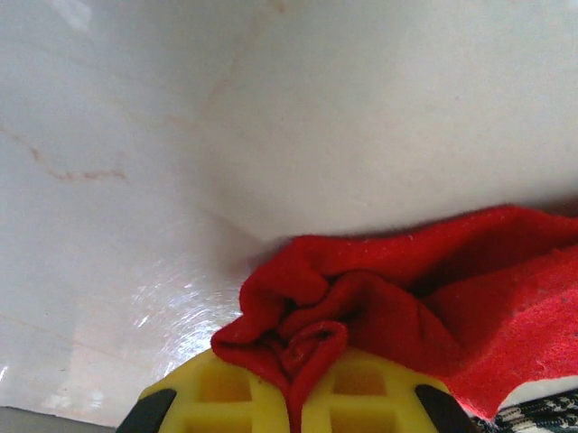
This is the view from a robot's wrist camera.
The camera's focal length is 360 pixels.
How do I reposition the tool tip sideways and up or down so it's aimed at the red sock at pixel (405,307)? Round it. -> 1 inch to the right and 1 inch up
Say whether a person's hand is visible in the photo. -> No
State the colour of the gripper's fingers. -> Yellow, with black parts
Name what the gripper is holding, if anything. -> A piece of red fabric
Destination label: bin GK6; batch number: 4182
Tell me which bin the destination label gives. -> GK6
